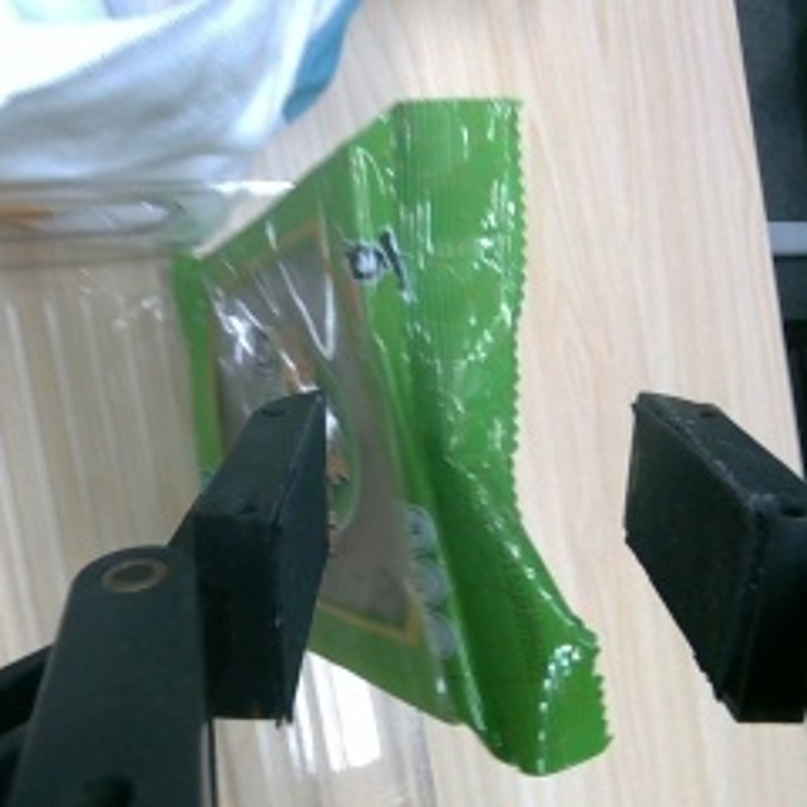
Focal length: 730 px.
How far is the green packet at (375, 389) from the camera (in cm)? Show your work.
True size ≈ 10.6 cm
Edges: (339, 146), (423, 711)
Apparent size = √((423 − 339)² + (711 − 146)²) = 571 px
Depth = focal length × true size / apparent size = 730 × 10.6 / 571 = 13.6 cm
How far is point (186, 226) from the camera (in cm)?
23.0
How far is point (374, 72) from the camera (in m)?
0.285
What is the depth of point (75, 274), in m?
0.225
